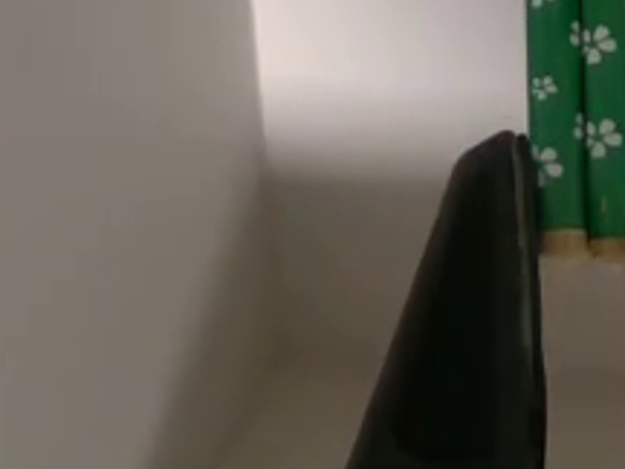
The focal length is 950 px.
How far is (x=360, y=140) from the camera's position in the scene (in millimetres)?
262

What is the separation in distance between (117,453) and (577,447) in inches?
4.55

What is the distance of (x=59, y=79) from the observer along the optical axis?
17.0 cm

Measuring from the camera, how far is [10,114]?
15.8cm

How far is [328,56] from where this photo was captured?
0.25m

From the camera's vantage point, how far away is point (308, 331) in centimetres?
29.5

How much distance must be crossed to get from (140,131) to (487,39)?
92 millimetres

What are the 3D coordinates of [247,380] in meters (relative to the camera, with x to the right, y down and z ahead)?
(-0.016, 0.039, 0.269)

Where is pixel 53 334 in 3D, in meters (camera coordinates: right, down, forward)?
(-0.043, 0.017, 0.177)

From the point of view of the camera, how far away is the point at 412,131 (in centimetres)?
25.7

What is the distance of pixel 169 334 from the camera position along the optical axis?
0.22 m

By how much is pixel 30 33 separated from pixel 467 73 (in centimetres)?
11.9

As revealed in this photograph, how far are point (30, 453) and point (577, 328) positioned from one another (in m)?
0.15

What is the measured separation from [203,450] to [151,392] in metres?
0.04

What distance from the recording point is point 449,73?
0.805 ft

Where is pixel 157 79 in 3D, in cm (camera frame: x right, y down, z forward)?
(-3.0, -3.2, 20.4)

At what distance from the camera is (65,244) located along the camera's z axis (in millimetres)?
178

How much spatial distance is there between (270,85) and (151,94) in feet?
0.20
